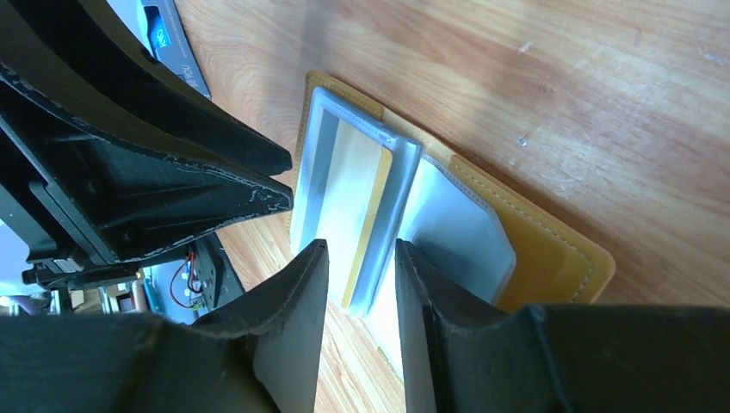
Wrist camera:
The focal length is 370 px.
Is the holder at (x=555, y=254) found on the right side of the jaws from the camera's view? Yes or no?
yes

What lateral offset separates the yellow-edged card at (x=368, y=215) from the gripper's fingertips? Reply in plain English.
Roughly 1 cm right.

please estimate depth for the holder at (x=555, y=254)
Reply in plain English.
The depth is 11 cm.

